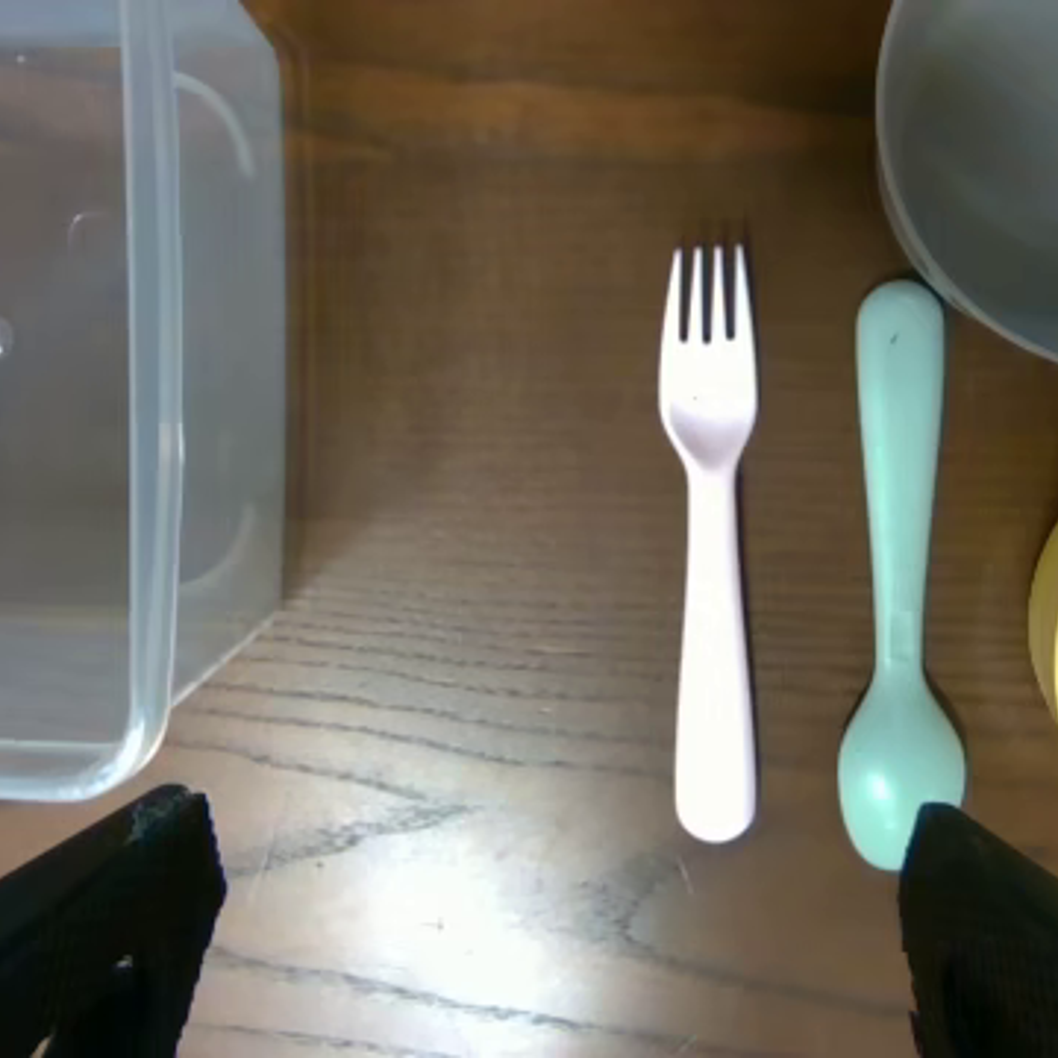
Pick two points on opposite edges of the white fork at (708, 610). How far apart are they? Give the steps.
Actual size: about 15.4 cm
Edge pixels: (708, 277), (708, 841)
Size in the image = 841 - 277 = 564 px
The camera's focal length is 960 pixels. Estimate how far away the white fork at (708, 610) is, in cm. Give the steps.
Depth = focal length * actual size / size in the image = 960 * 15.4 / 564 = 26.2 cm
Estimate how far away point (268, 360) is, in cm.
26.2
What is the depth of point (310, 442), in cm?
26.8
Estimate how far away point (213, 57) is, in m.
0.228
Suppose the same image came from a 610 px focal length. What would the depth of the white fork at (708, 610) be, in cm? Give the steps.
Depth = focal length * actual size / size in the image = 610 * 15.4 / 564 = 16.7 cm
